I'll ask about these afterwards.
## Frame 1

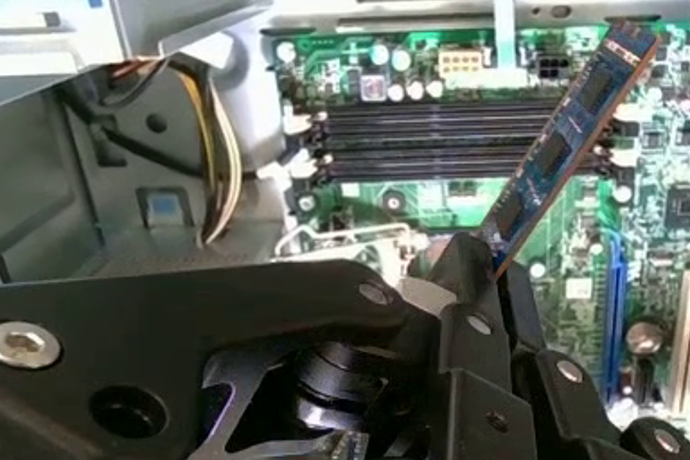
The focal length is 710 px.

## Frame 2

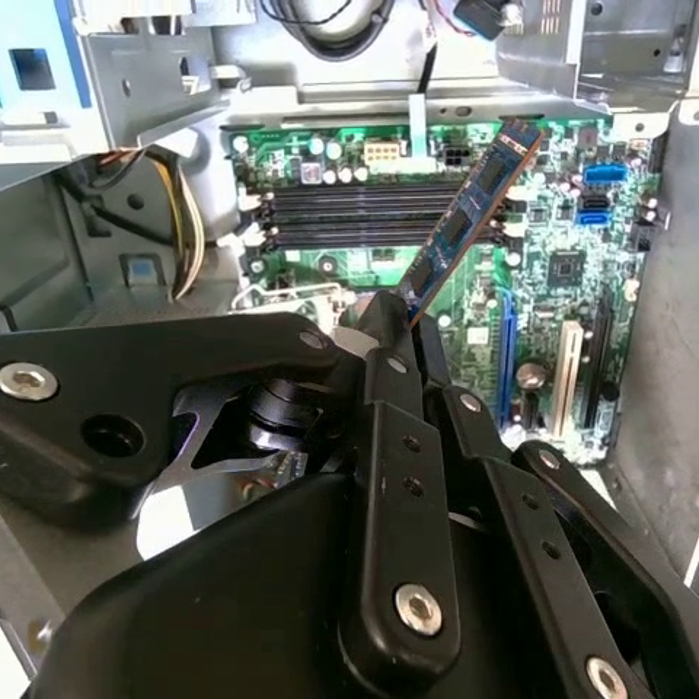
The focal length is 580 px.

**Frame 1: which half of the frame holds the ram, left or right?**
right

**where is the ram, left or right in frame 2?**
right

